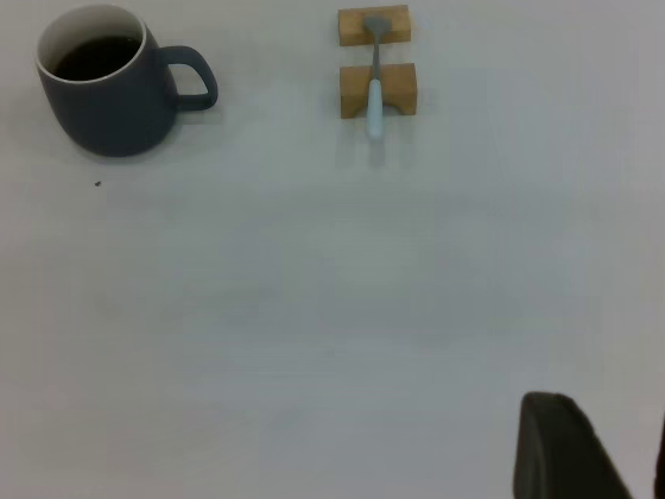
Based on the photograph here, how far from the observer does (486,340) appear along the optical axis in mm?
495

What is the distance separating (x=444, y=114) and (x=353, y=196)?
0.11 metres

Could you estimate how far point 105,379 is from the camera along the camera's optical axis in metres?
0.48

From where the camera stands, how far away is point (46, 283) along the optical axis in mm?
520

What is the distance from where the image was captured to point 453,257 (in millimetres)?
525

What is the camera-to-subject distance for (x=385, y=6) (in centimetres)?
62.9

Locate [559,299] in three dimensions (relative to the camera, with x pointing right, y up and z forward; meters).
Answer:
(0.159, -0.035, 0.508)

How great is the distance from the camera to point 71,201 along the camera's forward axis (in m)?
0.55

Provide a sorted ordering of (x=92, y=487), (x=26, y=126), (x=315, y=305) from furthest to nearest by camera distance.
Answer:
1. (x=26, y=126)
2. (x=315, y=305)
3. (x=92, y=487)

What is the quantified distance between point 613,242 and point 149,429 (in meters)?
0.35

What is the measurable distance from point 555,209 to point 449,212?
79 millimetres

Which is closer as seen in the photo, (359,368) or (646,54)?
(359,368)

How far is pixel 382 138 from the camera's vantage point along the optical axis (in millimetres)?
577

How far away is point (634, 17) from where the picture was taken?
2.086ft

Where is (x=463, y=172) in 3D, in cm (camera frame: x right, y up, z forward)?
(10.2, 6.0, 56.1)

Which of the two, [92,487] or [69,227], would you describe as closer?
[92,487]

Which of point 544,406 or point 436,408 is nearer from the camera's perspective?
point 544,406

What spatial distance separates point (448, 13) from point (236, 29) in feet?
0.61

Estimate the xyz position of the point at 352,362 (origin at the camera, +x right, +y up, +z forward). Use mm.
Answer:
(13, -77, 488)

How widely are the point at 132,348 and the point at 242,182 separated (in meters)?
0.15

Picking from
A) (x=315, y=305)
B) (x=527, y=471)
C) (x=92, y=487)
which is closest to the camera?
(x=527, y=471)

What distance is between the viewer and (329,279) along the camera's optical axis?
1.699 feet

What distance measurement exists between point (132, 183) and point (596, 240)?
0.35 meters
